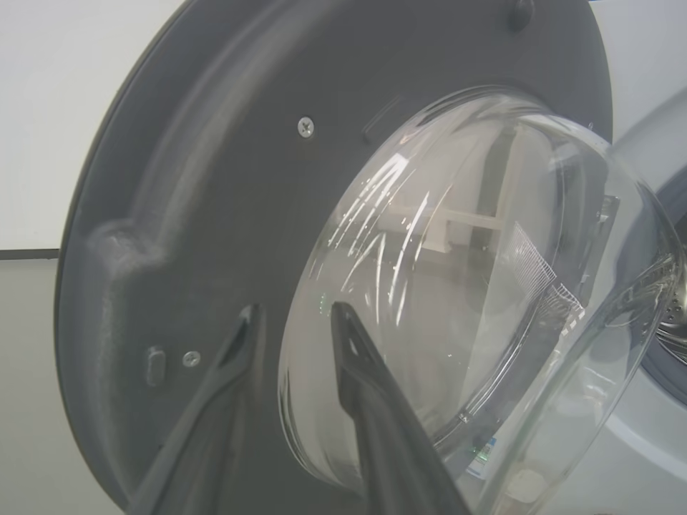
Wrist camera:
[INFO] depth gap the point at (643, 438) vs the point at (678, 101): 9.1 centimetres
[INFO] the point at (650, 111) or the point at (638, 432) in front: the point at (650, 111)
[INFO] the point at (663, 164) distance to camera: 37.7 centimetres
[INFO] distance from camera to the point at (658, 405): 43.3 centimetres
